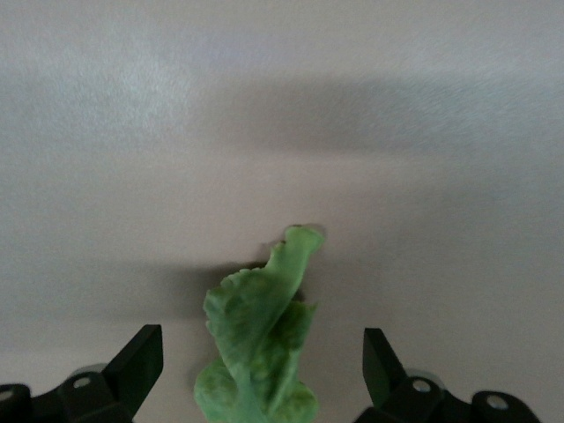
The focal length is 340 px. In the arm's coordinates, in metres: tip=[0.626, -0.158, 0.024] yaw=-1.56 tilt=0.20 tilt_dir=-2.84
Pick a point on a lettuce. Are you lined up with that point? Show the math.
Lettuce: at (259, 328)
Spot straight below the gripper: (263, 344)
Offset right in the image ≈ -0.002 m
Offset up in the image ≈ 0.011 m
Image right, in the arm's axes = (cos(yaw), sin(yaw)) = (cos(-1.56), sin(-1.56)) = (0.011, -1.000)
Image up, in the arm's axes = (-sin(yaw), cos(yaw)) = (1.000, 0.011)
Move = offset right · image right + offset up · image up = -0.002 · (0.011, -1.000) + 0.011 · (1.000, 0.011) = (0.011, 0.002) m
New position = tip + move = (0.626, -0.158) + (0.011, 0.002) = (0.637, -0.156) m
Distance to move = √(0.011² + 0.002²) = 0.011 m
Lined up (within 0.02 m)? 0.011 < 0.02, so yes
